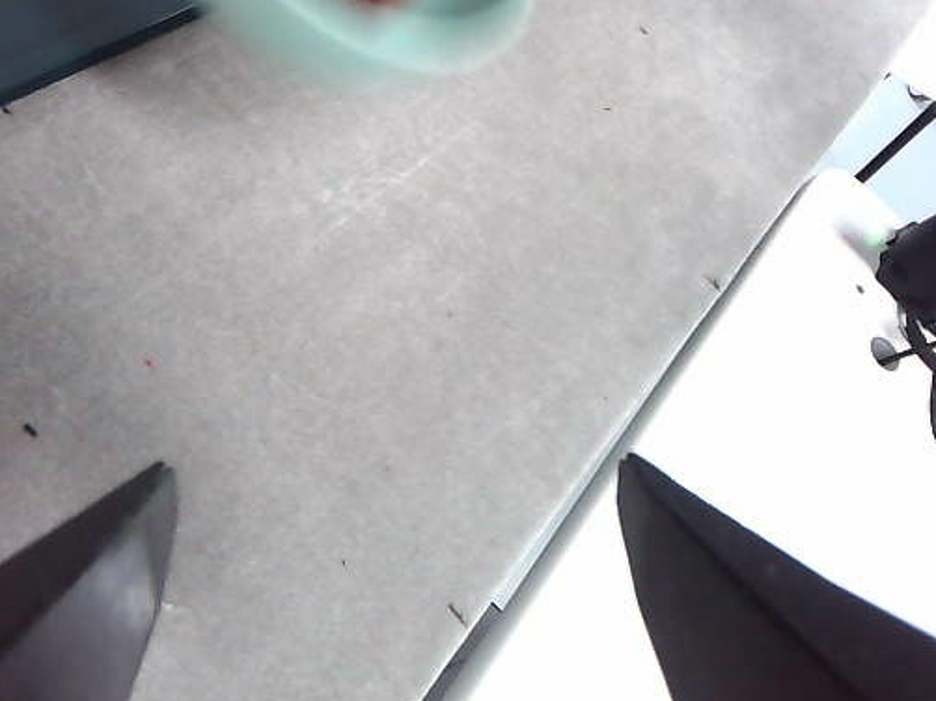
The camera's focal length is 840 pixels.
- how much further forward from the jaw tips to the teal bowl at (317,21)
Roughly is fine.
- 16 centimeters
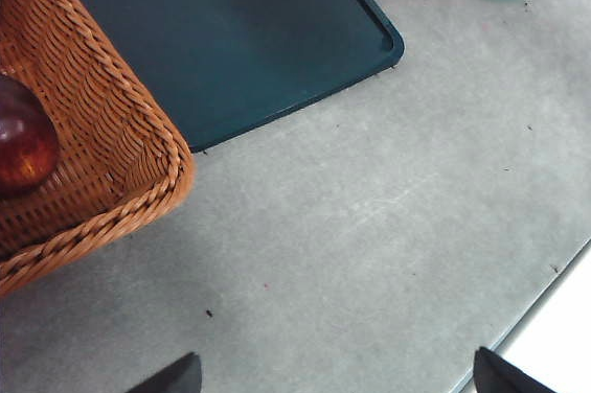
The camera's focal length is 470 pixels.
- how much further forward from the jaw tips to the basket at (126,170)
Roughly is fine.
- 20 centimeters
